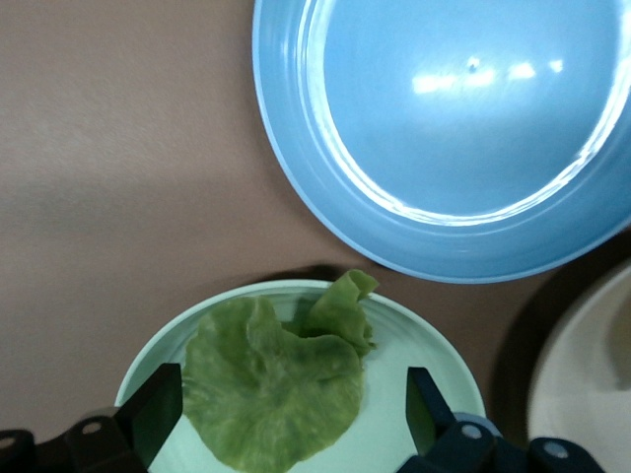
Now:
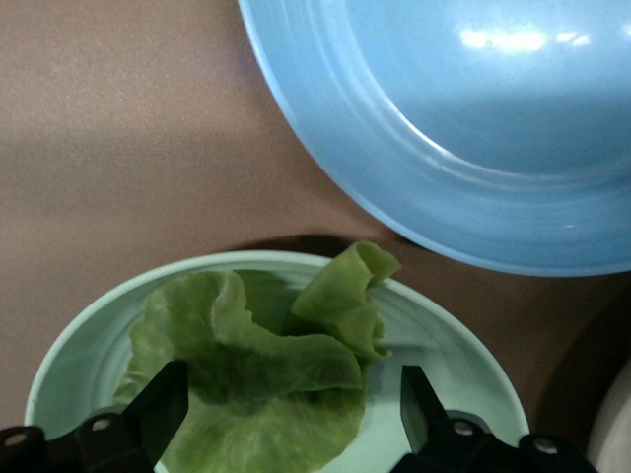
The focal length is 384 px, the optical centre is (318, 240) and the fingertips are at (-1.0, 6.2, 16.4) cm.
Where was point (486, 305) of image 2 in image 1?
[444, 308]
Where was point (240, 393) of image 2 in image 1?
[269, 387]
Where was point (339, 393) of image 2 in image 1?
[343, 379]
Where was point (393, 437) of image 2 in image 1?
[387, 415]
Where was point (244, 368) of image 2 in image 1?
[272, 366]
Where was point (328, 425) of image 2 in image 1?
[337, 406]
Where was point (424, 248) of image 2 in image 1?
[394, 271]
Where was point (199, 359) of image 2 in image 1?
[238, 363]
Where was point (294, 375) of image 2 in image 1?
[310, 368]
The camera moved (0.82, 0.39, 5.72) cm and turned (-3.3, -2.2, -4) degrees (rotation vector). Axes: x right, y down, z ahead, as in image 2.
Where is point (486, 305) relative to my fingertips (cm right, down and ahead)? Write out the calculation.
Same point in image 1: (444, 308)
Lens distortion: small
With the camera's turn undone = (444, 308) rotated by (3.3, 2.2, 4) degrees = (455, 295)
Parallax in x = 455 - 486 = -31 px
Pixels from centre = 455 - 318 = 137 px
Depth = (focal length * move right - pixels from centre * move ahead) / parallax = (384 * 0.82 - 137 * 5.72) / (-31) = (314.88 - 783.64) / (-31) = -468.76 / (-31) = 15.1 cm
Right of the camera = (x - centre x) * depth / focal length = (486 - 318) * 15.1 / 384 = 6.6 cm
Down from the camera = (y - centre y) * depth / focal length = (305 - 240) * 15.1 / 384 = 2.6 cm
Offset = (right, down, depth) - fingertips = (6.6, 2.6, 15.1) - (-1.0, 6.2, 16.4) = (7.6, -3.6, -1.3) cm
Would closing now pinch that exact spot? no
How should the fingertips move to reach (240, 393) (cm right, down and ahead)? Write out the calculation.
Same point in image 1: (269, 387)
Lens distortion: small
With the camera's turn undone = (269, 387) rotated by (3.3, 2.2, 4) degrees = (276, 358)
Parallax in x = 276 - 240 = 36 px
Pixels from centre = 276 - 318 = -42 px
Depth = (focal length * move right - pixels from centre * move ahead) / parallax = (384 * 0.82 - (-42) * 5.72) / 36 = (314.88 - (-240.24)) / 36 = 555.12 / 36 = 15.4 cm
Right of the camera = (x - centre x) * depth / focal length = (240 - 318) * 15.4 / 384 = -3.1 cm
Down from the camera = (y - centre y) * depth / focal length = (393 - 240) * 15.4 / 384 = 6.1 cm
Offset = (right, down, depth) - fingertips = (-3.1, 6.1, 15.4) - (-1.0, 6.2, 16.4) = (-2.1, -0.1, -1.0) cm
Would closing now pinch that exact spot? maybe
